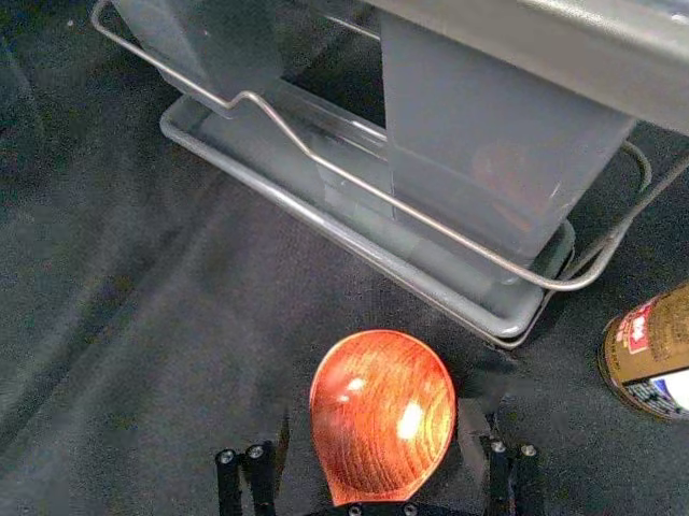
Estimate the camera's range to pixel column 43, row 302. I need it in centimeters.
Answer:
23.7 centimeters.
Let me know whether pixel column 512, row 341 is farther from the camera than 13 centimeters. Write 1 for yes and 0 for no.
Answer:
1
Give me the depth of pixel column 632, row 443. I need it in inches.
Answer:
7.1 inches.
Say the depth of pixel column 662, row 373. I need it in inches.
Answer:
5.7 inches.
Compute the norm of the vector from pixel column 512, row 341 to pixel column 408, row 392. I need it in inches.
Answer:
2.3 inches.
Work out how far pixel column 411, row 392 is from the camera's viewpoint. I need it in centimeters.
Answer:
17.9 centimeters.
